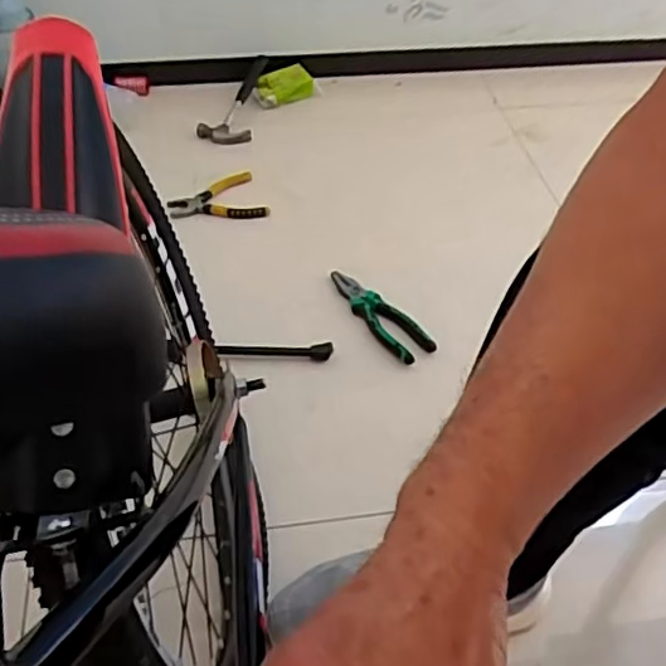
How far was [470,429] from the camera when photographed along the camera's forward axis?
0.957ft

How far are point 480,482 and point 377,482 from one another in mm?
587

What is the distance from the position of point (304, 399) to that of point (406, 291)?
39.8 cm

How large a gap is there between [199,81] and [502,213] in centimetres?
60.5

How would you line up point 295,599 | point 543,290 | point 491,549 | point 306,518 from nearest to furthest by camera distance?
1. point 491,549
2. point 543,290
3. point 295,599
4. point 306,518

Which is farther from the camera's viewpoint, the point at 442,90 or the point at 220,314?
the point at 442,90

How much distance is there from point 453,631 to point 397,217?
106.4 cm

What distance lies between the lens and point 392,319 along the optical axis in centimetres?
99.7

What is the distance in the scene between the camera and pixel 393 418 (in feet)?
2.997

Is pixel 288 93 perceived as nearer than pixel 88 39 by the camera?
No

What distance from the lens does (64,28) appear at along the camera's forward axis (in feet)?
1.352

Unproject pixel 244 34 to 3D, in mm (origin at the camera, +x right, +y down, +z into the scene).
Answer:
(-159, -540, 1298)

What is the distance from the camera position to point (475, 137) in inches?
53.58

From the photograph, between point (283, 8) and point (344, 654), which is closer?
point (344, 654)

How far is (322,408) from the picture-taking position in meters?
0.908

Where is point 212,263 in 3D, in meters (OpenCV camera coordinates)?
(-0.190, -0.109, 1.133)

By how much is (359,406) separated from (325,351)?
0.090 meters

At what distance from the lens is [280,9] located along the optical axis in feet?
4.176

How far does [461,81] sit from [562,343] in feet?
4.012

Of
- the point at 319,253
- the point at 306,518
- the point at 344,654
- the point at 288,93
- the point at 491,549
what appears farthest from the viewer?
the point at 288,93

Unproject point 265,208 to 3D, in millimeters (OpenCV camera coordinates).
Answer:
(-106, -195, 1129)

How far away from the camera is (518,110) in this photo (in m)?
1.382

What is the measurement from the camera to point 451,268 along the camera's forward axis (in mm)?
1253
